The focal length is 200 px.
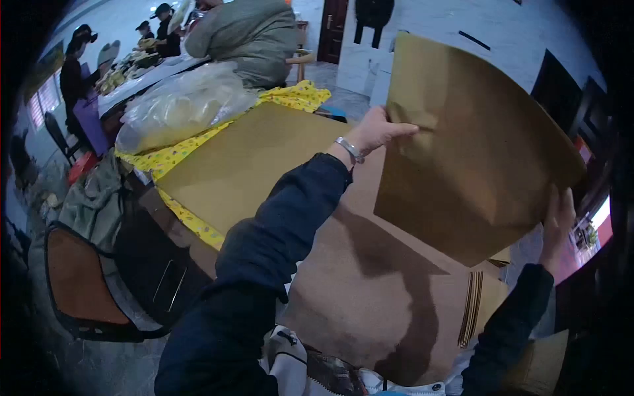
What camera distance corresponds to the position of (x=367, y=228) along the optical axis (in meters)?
0.603

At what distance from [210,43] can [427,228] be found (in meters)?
1.286

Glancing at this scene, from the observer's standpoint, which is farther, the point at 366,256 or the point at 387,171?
the point at 366,256

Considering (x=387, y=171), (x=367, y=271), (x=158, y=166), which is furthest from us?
(x=158, y=166)

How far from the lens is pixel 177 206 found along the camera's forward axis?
1.617ft

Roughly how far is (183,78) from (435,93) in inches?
34.06

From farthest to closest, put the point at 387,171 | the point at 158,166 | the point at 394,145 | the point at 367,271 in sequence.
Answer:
the point at 158,166, the point at 367,271, the point at 387,171, the point at 394,145

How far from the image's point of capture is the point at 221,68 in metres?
0.704

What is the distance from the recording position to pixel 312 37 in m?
3.396

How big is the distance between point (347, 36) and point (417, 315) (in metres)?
3.055

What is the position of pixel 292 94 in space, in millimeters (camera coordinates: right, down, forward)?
(-131, -562, 990)

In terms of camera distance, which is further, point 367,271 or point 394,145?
point 367,271

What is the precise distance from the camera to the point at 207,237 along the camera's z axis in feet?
1.468

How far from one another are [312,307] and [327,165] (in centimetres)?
33.8

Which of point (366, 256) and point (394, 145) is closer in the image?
point (394, 145)

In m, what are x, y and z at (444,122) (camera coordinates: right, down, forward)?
(0.205, -0.122, 0.262)

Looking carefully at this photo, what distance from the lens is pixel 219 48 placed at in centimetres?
78.4

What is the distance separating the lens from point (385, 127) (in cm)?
29.3

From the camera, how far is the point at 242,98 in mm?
864

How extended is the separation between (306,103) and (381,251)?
0.841 metres

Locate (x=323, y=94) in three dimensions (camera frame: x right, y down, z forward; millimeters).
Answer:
(36, -585, 1038)

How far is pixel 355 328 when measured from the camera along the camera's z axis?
16.09 inches

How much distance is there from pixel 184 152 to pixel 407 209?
79.8 cm
